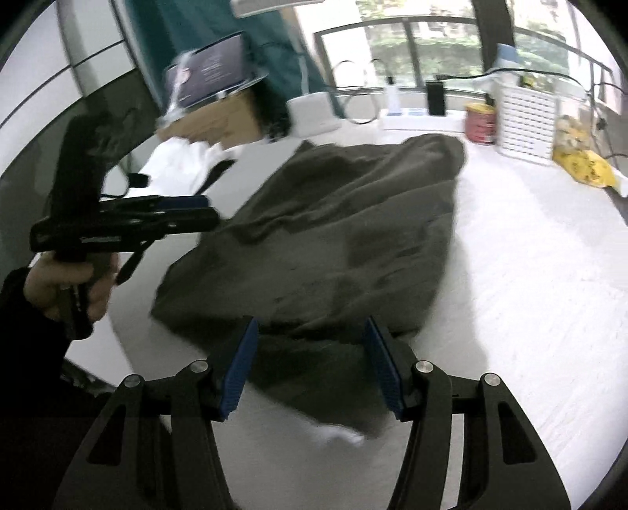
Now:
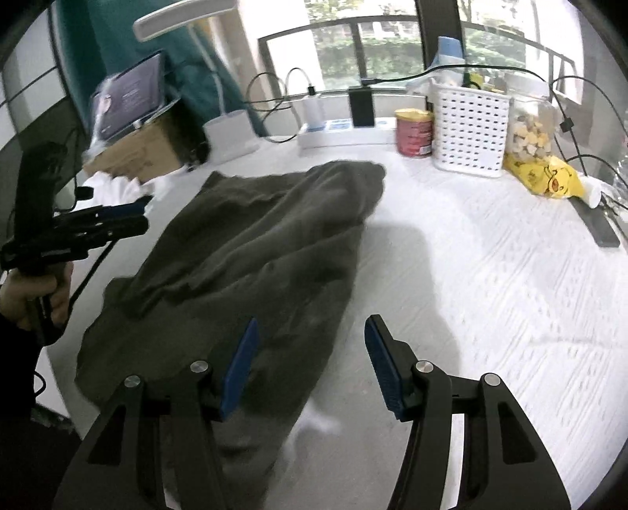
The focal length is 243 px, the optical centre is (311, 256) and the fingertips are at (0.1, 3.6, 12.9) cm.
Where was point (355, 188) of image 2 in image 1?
[450, 154]
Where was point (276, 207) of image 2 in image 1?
[381, 164]
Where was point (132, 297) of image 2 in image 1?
[245, 224]
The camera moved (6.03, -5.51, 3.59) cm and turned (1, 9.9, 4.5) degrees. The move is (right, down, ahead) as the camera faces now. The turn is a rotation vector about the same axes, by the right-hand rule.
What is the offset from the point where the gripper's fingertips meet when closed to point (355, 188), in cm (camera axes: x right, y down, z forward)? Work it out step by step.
Match in image 1: (450, 154)
Lens distortion: too large to triangulate
Estimated depth ≈ 18.8 cm
Right of the camera ≈ 3.6 cm
Down from the camera ≈ -5.5 cm
Offset = (right, down, depth) − fingertips = (3.6, -5.5, 18.8) − (0.1, 3.6, 12.9) = (3.5, -9.1, 5.9) cm
If I closed now, would that point be between the fingertips? no
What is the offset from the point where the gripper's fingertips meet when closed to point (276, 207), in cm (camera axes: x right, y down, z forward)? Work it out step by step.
Match in image 1: (381, 164)
Lens distortion: too large to triangulate
Estimated depth ≈ 20.9 cm
Right of the camera = (x − centre x) × depth ÷ focal length = (276 − 311) × 20.9 ÷ 243 = -3.0 cm
Down from the camera = (y − centre y) × depth ÷ focal length = (207 − 256) × 20.9 ÷ 243 = -4.2 cm
Offset = (right, down, depth) − fingertips = (-3.0, -4.2, 20.9) − (0.1, 3.6, 12.9) = (-3.1, -7.8, 8.0) cm
If I closed now, would that point be between the fingertips? no
